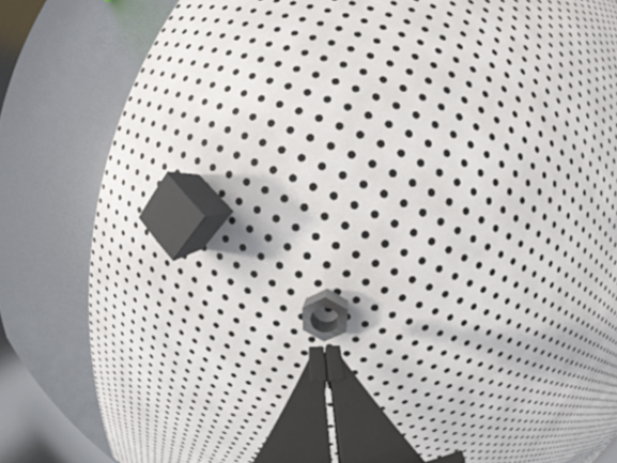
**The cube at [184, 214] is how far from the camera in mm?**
Approximately 122 mm.

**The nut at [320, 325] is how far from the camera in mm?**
Approximately 151 mm.

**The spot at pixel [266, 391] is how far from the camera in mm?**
Approximately 173 mm.

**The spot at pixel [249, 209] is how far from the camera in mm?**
Approximately 153 mm.

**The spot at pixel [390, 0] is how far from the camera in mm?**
Approximately 118 mm.

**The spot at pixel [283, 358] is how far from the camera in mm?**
Approximately 165 mm.

